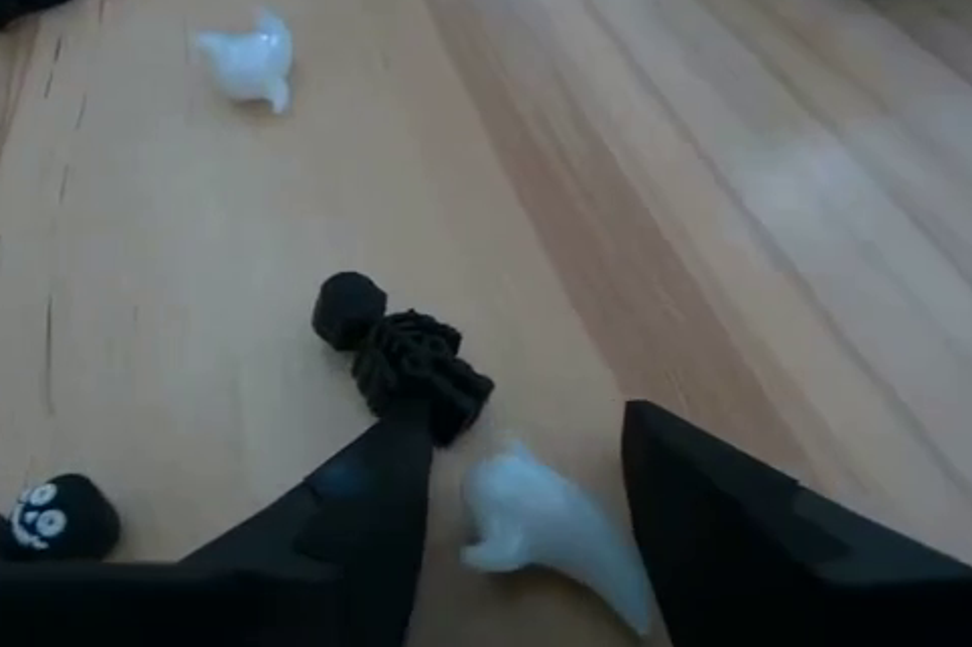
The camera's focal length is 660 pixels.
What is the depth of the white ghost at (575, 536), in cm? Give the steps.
Real size ≈ 2.8 cm
Opposite edges: (465, 493), (639, 562)
Size in the image = √((639 − 465)² + (562 − 493)²) = 187 px
Distance = focal length × real size ÷ size in the image = 660 × 2.8 ÷ 187 = 9.9 cm
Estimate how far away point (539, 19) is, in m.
0.186
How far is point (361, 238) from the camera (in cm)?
13.4
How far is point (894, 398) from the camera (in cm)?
12.2
